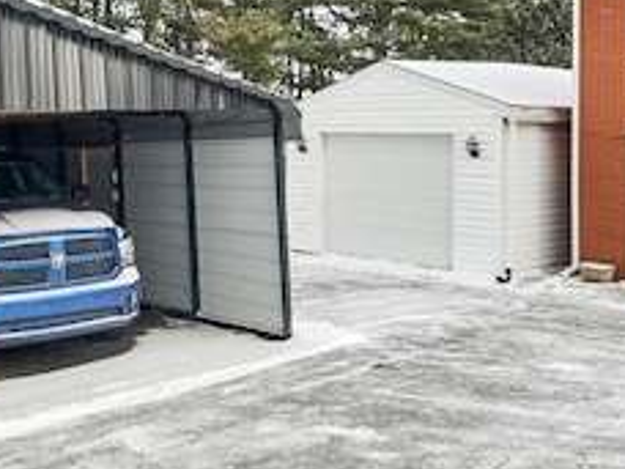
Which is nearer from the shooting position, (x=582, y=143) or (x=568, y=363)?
(x=568, y=363)

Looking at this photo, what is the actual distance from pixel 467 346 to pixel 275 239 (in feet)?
7.06

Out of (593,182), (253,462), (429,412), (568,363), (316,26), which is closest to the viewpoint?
(253,462)

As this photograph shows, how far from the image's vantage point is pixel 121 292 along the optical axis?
8.23 meters

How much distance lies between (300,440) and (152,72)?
138 inches

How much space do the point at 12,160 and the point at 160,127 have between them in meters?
1.87

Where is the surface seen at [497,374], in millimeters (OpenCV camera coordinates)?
(1548, 1167, 8550)

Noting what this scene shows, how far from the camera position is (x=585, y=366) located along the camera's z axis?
29.3 ft

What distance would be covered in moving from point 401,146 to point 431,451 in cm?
914

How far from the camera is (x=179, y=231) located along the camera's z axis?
10.5 m

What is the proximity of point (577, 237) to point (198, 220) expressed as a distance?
6347 millimetres

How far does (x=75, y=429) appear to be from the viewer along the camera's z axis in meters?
6.63

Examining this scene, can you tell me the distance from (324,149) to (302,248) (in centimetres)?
181

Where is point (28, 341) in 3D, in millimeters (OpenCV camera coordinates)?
(-2375, 891, 7652)

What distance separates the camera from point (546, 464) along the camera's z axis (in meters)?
6.17

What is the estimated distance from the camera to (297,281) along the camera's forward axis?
13688 mm

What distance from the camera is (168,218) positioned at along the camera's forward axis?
10.6m

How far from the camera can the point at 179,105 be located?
27.4ft

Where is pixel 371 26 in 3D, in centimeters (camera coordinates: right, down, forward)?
(172, -623, 2757)

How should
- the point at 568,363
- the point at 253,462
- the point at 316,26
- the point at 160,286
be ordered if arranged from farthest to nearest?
the point at 316,26
the point at 160,286
the point at 568,363
the point at 253,462

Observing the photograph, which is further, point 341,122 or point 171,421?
point 341,122

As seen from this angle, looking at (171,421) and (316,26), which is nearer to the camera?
(171,421)

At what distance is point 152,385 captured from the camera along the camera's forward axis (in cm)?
770
